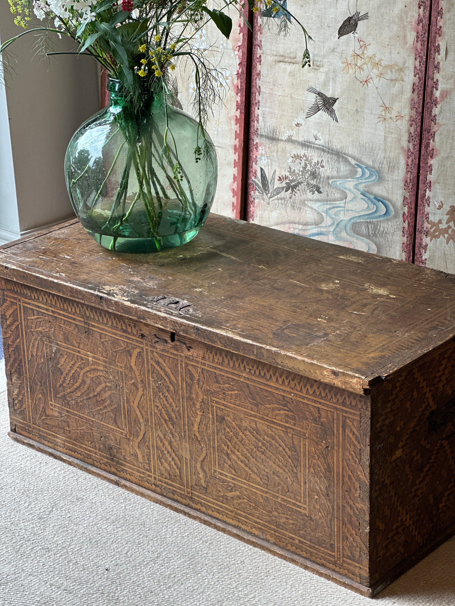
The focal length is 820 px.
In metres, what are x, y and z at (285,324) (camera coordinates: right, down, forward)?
(0.11, 0.04, 1.57)

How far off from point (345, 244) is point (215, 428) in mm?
1305

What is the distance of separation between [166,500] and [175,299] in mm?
457

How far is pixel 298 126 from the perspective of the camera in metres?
2.74

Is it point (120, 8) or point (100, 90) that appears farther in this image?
point (100, 90)

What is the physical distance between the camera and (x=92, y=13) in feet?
5.24

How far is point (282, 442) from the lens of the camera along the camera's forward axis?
5.08ft

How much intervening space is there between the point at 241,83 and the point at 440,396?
160cm

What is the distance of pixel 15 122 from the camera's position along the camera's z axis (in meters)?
2.97

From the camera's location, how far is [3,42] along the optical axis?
259 centimetres

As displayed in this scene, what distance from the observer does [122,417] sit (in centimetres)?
179

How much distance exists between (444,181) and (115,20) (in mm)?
1251

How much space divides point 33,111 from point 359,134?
1223mm

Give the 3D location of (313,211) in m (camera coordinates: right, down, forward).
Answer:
(0.29, -0.31, 2.81)

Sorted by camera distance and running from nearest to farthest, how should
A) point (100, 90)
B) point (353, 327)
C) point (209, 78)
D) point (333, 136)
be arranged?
point (353, 327)
point (209, 78)
point (333, 136)
point (100, 90)

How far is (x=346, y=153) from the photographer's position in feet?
8.75

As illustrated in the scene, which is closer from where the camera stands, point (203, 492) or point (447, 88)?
point (203, 492)

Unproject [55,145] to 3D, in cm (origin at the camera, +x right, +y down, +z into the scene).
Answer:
(-66, -61, 317)

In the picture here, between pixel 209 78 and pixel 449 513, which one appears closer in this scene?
pixel 449 513

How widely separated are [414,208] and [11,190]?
1.48 metres

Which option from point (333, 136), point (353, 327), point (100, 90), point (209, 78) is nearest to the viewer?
point (353, 327)

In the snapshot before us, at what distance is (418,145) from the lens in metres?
2.52

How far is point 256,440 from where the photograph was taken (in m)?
1.59
